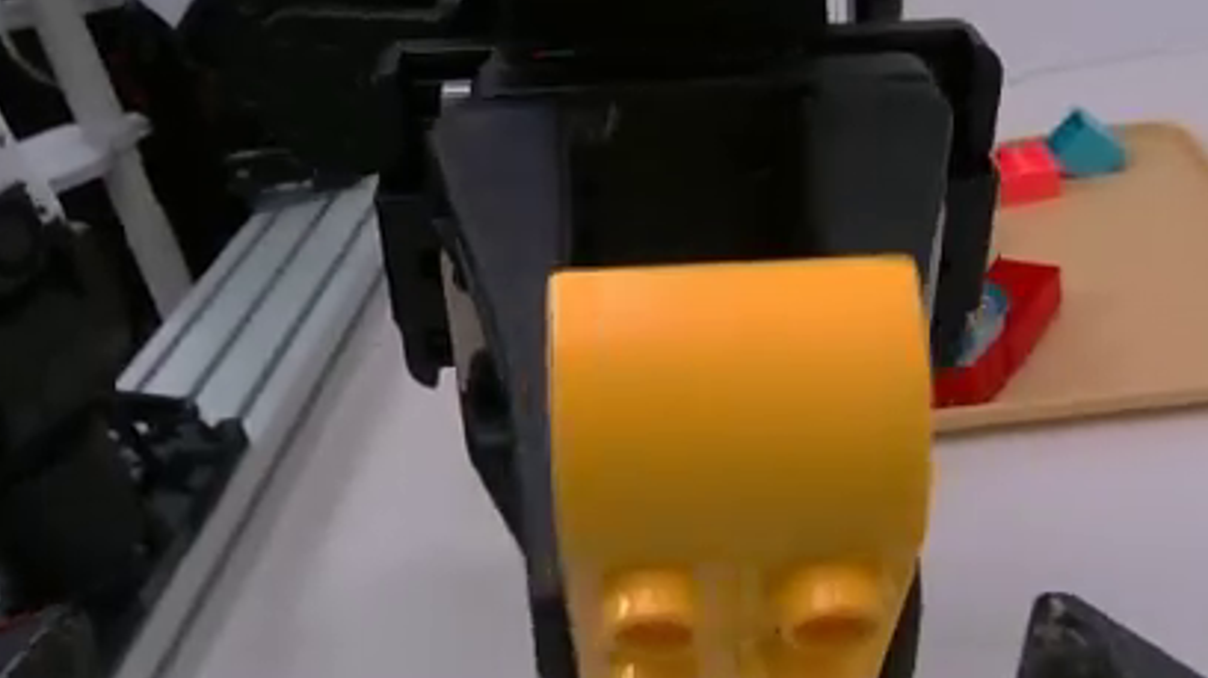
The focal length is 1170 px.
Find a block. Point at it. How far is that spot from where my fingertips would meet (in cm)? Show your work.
Where the fingertips would meet: pixel (562, 664), depth ≈ 9.5 cm
Block: pixel (744, 448), depth ≈ 9.5 cm
Forward = object depth − fingertip depth = 9.5 − 9.5 = 0.0 cm
Right of the fingertips ≈ 1.5 cm
Down from the fingertips ≈ -1.8 cm
Total distance = √(forward² + right² + down²) = √(0.0² + 1.5² + (-1.8)²) = 2.3 cm
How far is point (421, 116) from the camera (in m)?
0.20
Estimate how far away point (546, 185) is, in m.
0.16
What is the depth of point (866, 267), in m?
0.10
